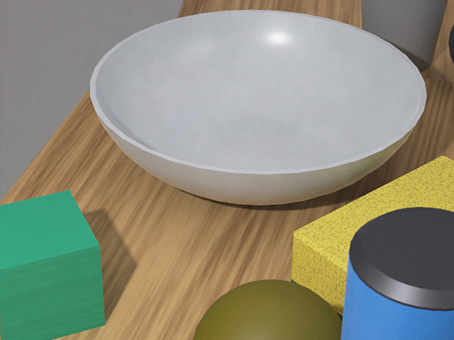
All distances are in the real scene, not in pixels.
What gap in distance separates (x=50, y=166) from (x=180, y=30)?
12.3 cm

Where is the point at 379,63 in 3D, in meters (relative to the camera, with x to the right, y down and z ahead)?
(0.093, -0.065, 0.667)

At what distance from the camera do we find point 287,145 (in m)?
0.656

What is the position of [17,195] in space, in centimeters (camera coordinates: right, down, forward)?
(-11.8, 1.4, 61.7)

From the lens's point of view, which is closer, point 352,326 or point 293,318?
point 352,326

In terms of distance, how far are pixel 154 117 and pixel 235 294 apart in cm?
23.5

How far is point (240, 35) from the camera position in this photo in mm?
702

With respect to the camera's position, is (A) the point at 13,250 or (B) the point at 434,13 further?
(B) the point at 434,13

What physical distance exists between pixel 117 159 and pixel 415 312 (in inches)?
13.12

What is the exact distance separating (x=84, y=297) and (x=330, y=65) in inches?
10.00

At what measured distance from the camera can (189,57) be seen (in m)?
0.694

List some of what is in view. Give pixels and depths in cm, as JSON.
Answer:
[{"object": "bowl", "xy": [257, 103], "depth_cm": 69.2}]

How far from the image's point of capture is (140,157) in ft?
1.874

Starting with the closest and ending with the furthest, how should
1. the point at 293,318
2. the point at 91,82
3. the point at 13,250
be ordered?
the point at 293,318
the point at 13,250
the point at 91,82

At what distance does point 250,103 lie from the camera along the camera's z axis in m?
0.693

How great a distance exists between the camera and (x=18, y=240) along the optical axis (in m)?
0.502

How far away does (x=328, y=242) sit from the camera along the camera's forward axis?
52.2 cm

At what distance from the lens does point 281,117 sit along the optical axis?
0.682m
